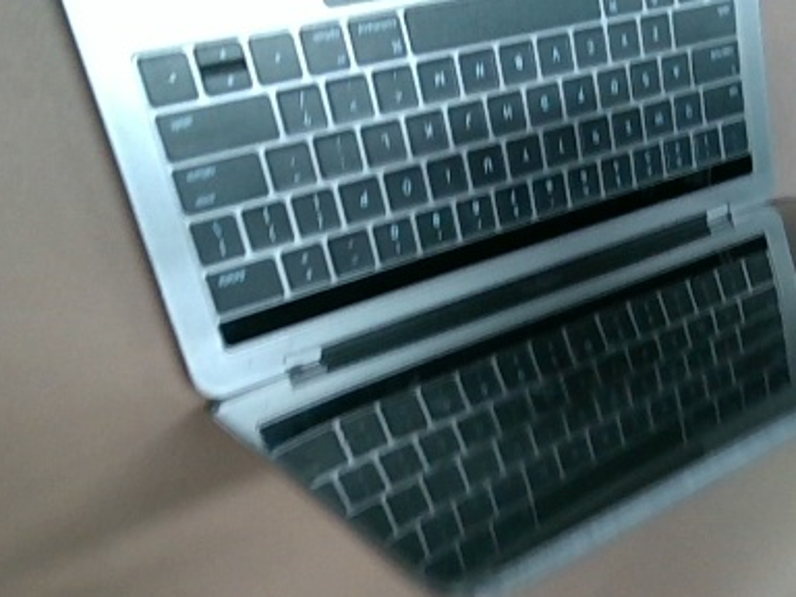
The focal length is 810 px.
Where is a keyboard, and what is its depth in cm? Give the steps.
Pixel: (357, 158)
Edges: (432, 2), (477, 259)
Apparent size = √((477 - 432)² + (259 - 2)²) = 261 px
True size ≈ 10.2 cm
Distance from the camera = focal length · true size / apparent size = 810 · 10.2 / 261 = 31.7 cm
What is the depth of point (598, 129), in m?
0.36
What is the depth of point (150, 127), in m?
0.27
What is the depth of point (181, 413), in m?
0.30
